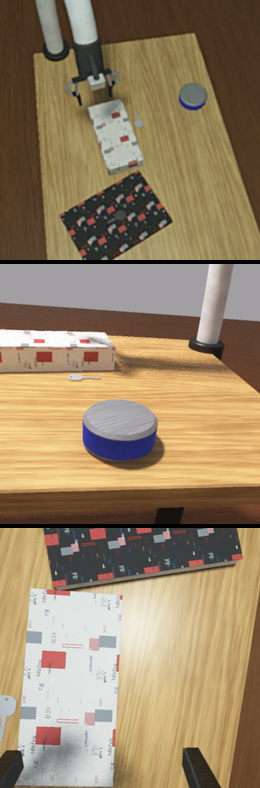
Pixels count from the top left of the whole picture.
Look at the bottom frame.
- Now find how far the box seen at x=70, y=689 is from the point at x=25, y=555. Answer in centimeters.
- 18.8 centimetres
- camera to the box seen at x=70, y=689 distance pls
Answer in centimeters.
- 25.9 centimetres
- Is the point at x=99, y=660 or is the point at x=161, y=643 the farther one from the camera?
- The point at x=161, y=643
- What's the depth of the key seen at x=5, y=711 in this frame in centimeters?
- 29.2 centimetres
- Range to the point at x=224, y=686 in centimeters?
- 32.4 centimetres
